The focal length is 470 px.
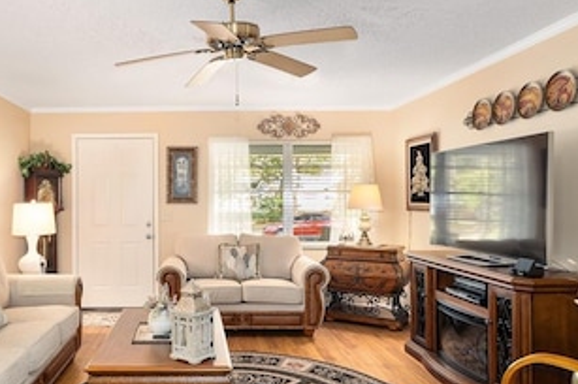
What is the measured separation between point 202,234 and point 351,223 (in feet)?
5.72

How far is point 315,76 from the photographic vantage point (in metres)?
4.32

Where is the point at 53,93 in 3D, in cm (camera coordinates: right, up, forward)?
(-241, 101, 448)

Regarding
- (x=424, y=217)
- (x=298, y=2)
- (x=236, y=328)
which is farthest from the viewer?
(x=424, y=217)

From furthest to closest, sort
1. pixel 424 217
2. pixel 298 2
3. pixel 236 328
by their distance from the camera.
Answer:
pixel 424 217
pixel 236 328
pixel 298 2

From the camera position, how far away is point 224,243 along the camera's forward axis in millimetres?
4961

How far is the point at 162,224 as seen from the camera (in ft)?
17.9

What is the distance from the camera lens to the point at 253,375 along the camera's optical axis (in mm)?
3380

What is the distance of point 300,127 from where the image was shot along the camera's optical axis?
566cm

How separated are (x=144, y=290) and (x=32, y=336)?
2785 millimetres

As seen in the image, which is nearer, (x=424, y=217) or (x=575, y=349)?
(x=575, y=349)

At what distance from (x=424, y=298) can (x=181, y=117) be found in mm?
3255

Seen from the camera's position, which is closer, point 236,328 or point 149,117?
point 236,328

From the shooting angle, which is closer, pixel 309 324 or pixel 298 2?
pixel 298 2

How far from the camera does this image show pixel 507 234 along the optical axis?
130 inches

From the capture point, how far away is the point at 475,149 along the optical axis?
3619 mm

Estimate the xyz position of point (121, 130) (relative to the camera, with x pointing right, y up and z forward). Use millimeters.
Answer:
(-2000, 720, 5320)

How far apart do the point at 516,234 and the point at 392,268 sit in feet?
5.72

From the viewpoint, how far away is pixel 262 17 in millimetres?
2868

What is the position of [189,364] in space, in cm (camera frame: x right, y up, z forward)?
(-50, -84, 225)

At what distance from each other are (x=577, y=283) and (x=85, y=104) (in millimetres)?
4661

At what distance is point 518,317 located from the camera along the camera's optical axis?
2908mm

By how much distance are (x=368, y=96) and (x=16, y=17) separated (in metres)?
3.62
